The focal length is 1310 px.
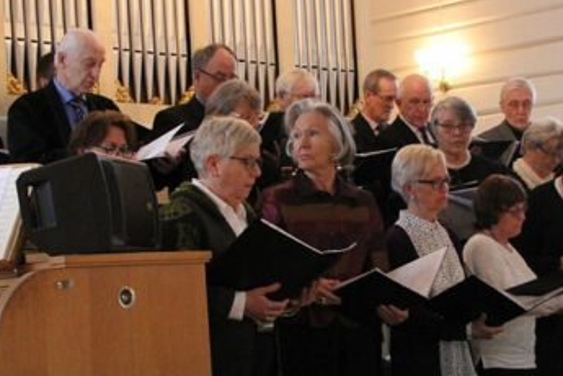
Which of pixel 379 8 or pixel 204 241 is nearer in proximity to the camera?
pixel 204 241

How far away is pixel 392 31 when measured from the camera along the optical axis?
34.6 feet

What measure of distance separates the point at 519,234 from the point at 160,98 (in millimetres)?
2650

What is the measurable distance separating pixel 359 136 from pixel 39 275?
10.3 ft

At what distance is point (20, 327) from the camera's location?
2973 millimetres

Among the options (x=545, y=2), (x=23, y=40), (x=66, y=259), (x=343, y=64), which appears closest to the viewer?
(x=66, y=259)

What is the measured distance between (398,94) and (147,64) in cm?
149

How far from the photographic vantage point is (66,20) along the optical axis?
6441mm

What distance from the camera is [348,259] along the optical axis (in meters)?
3.97

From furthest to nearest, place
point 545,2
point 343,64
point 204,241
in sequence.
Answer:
point 545,2 → point 343,64 → point 204,241

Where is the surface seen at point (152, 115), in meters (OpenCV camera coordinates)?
(-0.65, -0.36, 6.62)

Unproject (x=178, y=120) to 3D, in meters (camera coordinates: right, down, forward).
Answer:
(-0.41, -0.27, 5.25)

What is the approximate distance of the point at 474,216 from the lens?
4.64m

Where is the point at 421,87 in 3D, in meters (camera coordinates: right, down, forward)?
(0.61, -0.44, 5.75)

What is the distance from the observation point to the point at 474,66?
9.99 metres

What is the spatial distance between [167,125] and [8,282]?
1.98 m

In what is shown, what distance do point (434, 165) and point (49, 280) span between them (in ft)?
5.34

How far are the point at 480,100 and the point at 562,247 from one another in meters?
5.48

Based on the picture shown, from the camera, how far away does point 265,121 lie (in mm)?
5229

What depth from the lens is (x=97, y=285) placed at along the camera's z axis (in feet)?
10.1

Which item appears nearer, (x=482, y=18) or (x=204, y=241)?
(x=204, y=241)

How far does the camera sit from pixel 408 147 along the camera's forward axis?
4.30 m
